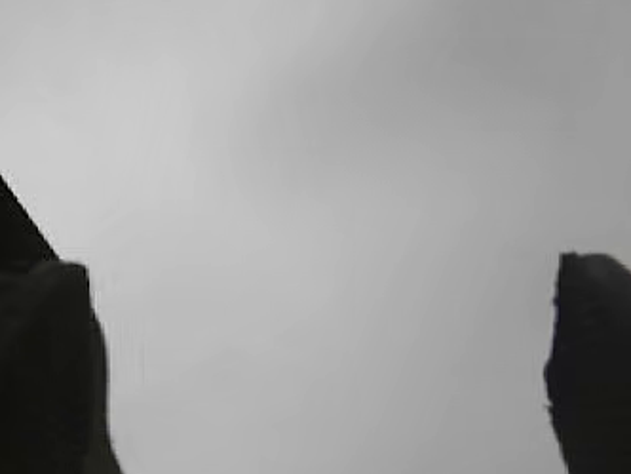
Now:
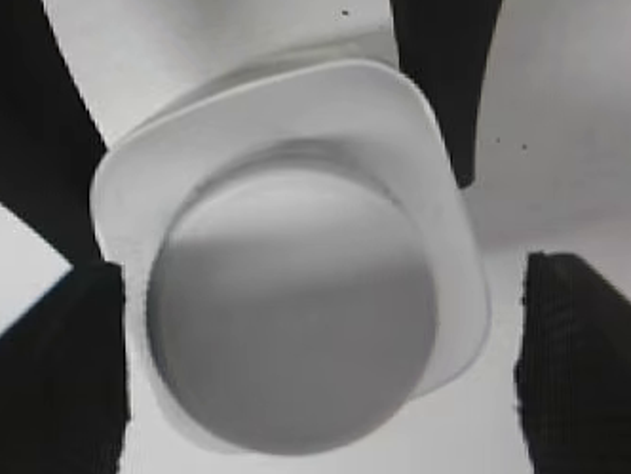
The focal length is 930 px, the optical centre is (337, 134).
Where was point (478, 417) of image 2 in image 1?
out of view
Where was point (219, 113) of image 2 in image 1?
out of view
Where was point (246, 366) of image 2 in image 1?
out of view
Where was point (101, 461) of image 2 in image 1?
on the gripper
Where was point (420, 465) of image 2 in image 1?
out of view
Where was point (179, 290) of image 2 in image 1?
out of view
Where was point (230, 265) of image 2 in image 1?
out of view
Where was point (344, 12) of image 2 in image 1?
out of view
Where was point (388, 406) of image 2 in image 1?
out of view
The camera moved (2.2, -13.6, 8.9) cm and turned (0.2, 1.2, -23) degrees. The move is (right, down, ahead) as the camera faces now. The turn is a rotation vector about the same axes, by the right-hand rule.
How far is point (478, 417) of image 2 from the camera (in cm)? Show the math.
Same point in image 1: out of view, so can't triangulate
Depth by eye ≈ 25.2 cm
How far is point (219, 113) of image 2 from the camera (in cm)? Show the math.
Same point in image 1: out of view, so can't triangulate
Depth by eye ≈ 15.2 cm
